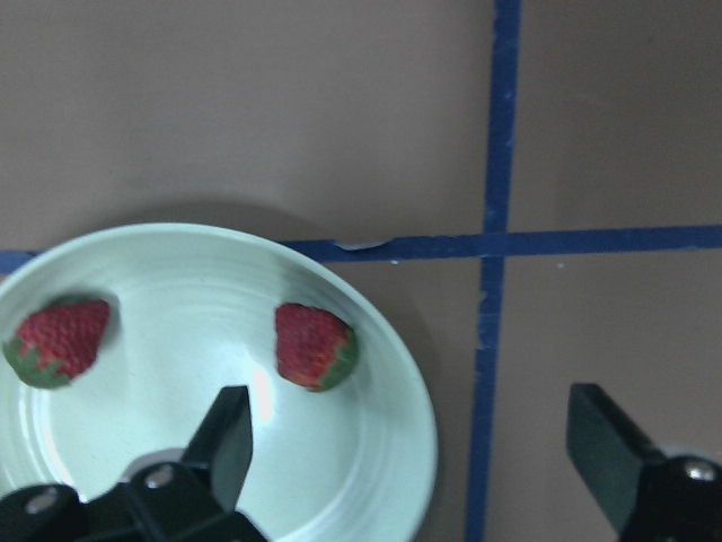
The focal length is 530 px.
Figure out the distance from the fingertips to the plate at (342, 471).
The straight-line distance between the gripper tips and the plate at (342, 471) is 10 centimeters.
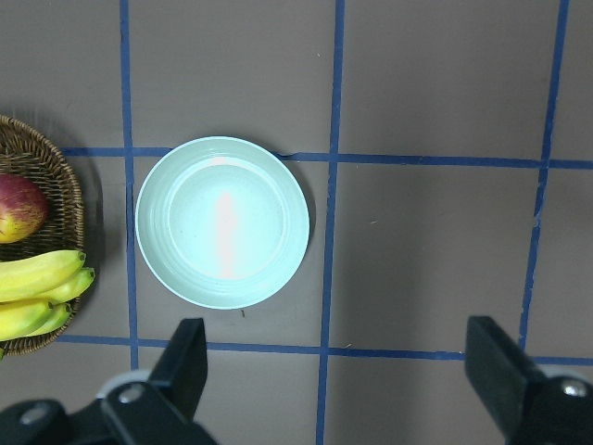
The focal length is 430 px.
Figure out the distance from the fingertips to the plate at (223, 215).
The straight-line distance between the gripper tips and the plate at (223, 215) is 37 centimeters.
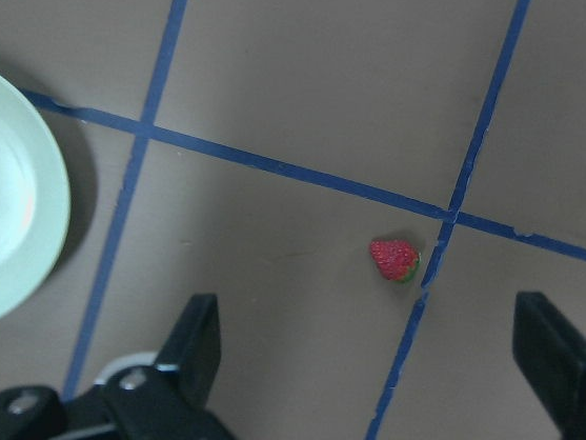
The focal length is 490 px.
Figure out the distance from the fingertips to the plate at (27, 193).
The straight-line distance between the gripper tips and the plate at (27, 193) is 29 centimeters.
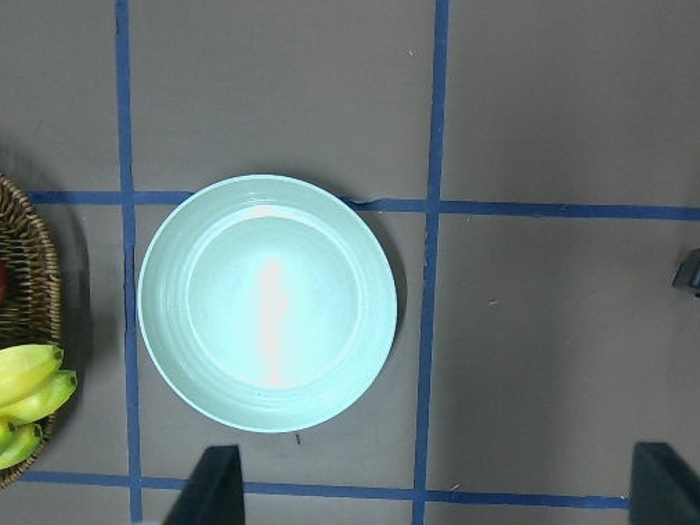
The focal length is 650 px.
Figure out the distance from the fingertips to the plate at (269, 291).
The straight-line distance between the gripper tips and the plate at (269, 291) is 37 centimeters.
